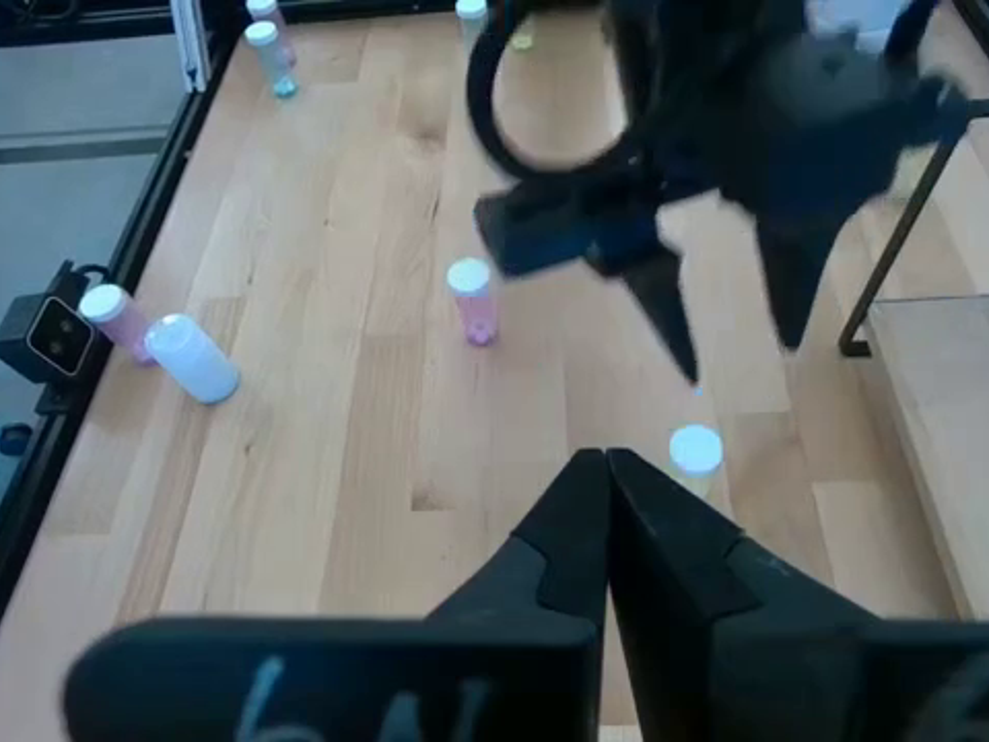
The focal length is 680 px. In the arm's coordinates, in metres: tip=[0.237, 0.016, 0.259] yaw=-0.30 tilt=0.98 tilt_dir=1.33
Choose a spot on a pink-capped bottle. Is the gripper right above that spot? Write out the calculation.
Pink-capped bottle: pixel (472, 304)
Where the gripper would land: (605, 723)
Gap right in the image ~ -0.070 m
Gap up in the image ~ 0.226 m
Image right, in the arm's axes = (cos(yaw), sin(yaw)) = (cos(-0.30), sin(-0.30)) = (0.955, -0.296)
Image up, in the arm's axes = (-sin(yaw), cos(yaw)) = (0.296, 0.955)
Move = gap right * image right + gap up * image up = -0.070 * (0.955, -0.296) + 0.226 * (0.296, 0.955) = (0.000, 0.237) m
New position = tip + move = (0.237, 0.016) + (0.000, 0.237) = (0.237, 0.253) m
Length of the move = sqrt(0.000**2 + 0.237**2) = 0.237 m
Lined up (within 0.02 m)? 0.237 >= 0.02, so no
